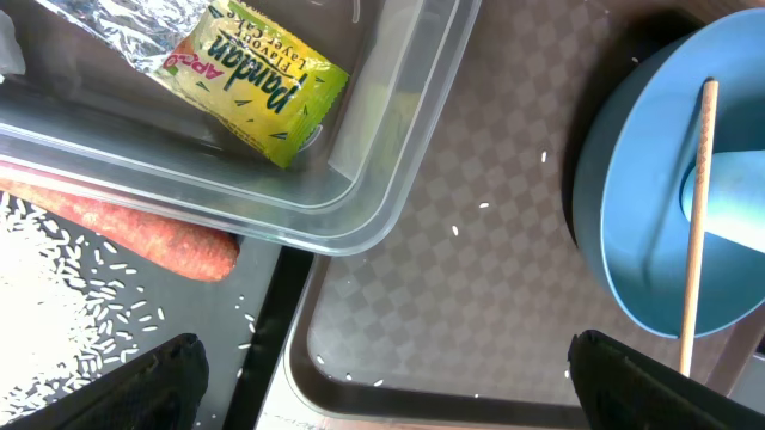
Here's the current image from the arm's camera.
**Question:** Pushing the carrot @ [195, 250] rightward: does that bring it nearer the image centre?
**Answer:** Yes

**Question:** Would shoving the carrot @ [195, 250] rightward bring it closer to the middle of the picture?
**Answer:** Yes

